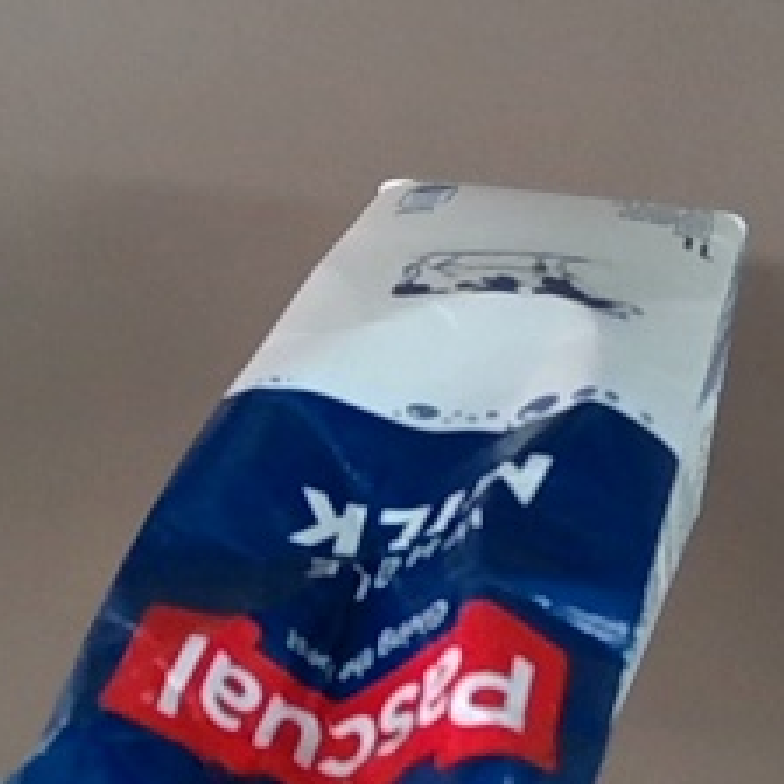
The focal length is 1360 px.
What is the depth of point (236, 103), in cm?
42.5
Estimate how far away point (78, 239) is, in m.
0.440
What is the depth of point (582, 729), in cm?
12.2
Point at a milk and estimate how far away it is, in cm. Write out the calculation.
Pixel: (404, 635)
Edge pixels: (73, 668), (597, 780)
Apparent size = sqrt((597 - 73)^2 + (780 - 668)^2) = 536 px
Actual size ≈ 4.9 cm
Distance from the camera = focal length * actual size / apparent size = 1360 * 4.9 / 536 = 12.4 cm
